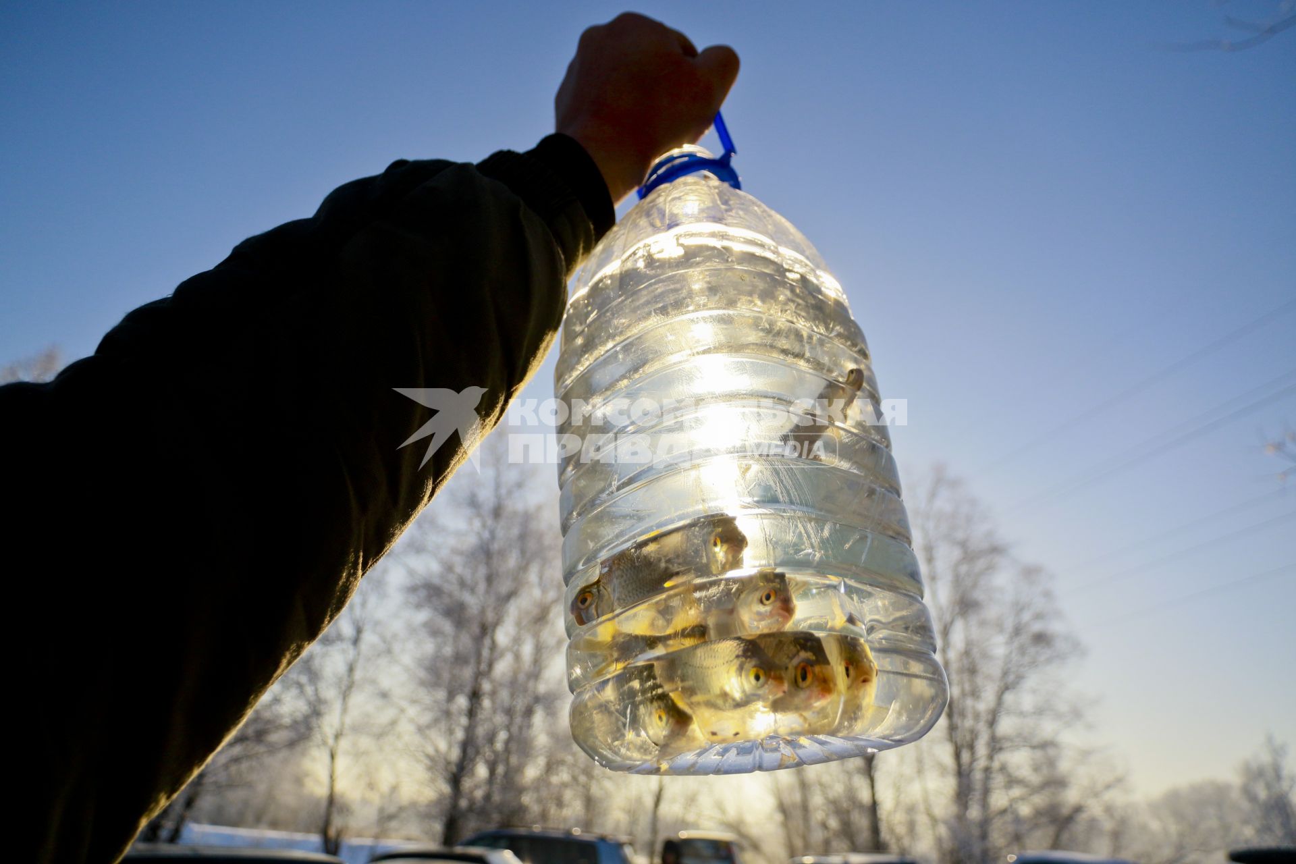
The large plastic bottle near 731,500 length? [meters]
0.295 meters.
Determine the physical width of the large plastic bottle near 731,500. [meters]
0.160 meters.
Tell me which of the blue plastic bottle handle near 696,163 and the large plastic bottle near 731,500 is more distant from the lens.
The blue plastic bottle handle.
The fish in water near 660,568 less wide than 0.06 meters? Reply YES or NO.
YES.
